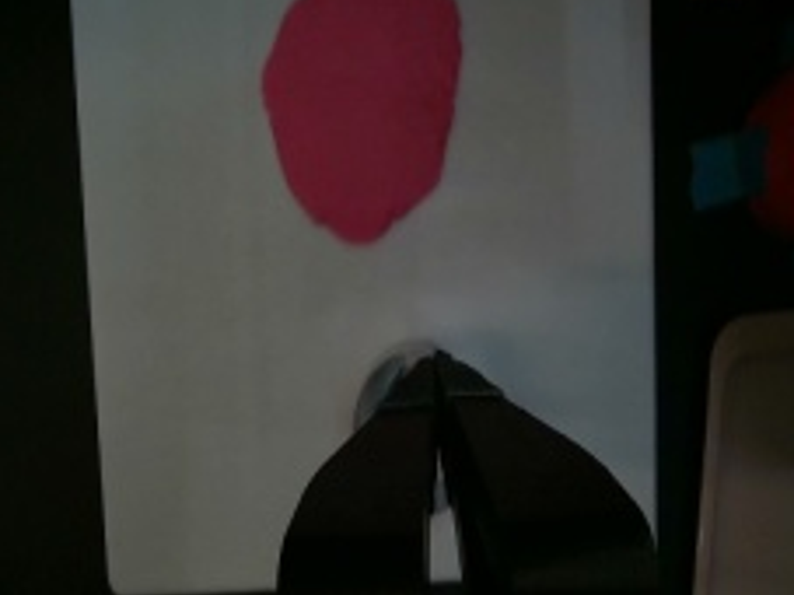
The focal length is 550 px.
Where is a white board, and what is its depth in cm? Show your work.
Location: (236, 337)
Opposite edges: (89, 235), (648, 223)
Size in the image = √((648 − 89)² + (235 − 223)²) = 559 px
True size ≈ 25.8 cm
Distance = focal length × true size ÷ size in the image = 550 × 25.8 ÷ 559 = 25.4 cm
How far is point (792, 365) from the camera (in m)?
0.248
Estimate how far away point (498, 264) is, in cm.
25.0
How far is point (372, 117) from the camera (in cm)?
24.8
